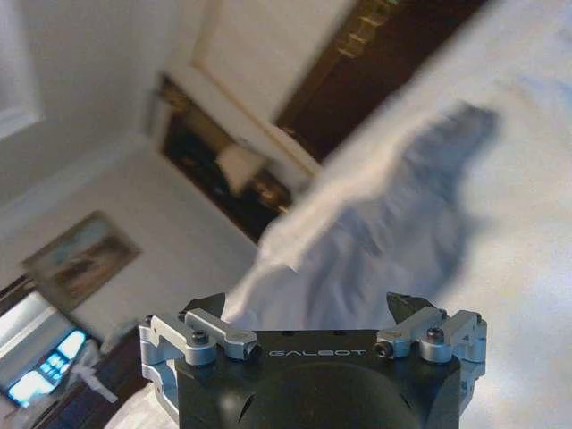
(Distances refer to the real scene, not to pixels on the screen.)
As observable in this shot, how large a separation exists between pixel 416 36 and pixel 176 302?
3.14 meters

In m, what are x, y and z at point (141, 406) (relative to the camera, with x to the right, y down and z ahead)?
(-0.499, 0.639, 1.201)

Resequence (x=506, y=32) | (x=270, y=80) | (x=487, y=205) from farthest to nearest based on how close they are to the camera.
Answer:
(x=270, y=80) → (x=506, y=32) → (x=487, y=205)

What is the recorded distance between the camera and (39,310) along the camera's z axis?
10.074 ft

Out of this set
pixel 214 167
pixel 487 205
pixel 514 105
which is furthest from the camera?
pixel 214 167

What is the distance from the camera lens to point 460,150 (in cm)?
54.5

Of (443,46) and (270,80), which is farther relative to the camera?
(270,80)

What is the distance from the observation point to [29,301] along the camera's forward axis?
305.8 centimetres

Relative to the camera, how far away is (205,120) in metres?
3.22

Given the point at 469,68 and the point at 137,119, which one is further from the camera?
the point at 137,119

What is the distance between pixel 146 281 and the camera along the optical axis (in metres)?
3.58

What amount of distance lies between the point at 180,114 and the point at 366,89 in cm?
197.0

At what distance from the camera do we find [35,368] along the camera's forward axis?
290.7 cm

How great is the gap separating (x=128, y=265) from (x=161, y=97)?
5.558 feet

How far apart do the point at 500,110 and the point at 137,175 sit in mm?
3934

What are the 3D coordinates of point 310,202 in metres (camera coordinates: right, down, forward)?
(0.097, -0.073, 1.475)

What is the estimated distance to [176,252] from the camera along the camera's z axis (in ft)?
12.54

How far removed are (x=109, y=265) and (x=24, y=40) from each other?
6.775ft

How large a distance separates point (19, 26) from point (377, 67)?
206.5 cm

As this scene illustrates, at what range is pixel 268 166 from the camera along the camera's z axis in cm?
317.0

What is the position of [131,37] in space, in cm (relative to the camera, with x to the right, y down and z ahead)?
(-127.4, -149.2, 286.6)

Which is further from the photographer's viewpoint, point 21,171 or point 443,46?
point 21,171

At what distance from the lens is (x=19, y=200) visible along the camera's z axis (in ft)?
10.93
